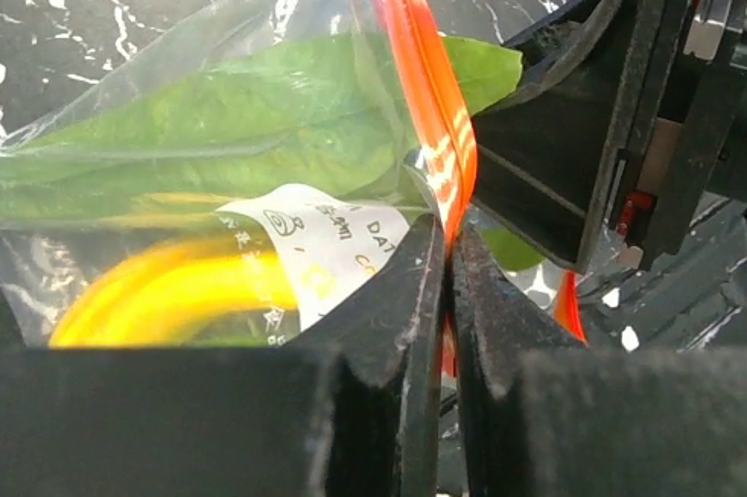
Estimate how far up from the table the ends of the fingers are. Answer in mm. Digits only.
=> 228
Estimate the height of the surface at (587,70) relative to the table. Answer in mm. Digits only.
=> 231
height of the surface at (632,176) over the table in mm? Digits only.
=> 222
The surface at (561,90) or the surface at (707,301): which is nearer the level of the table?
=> surface at (707,301)
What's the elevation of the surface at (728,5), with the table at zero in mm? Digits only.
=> 264
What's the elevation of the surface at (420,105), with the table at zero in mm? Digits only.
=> 240
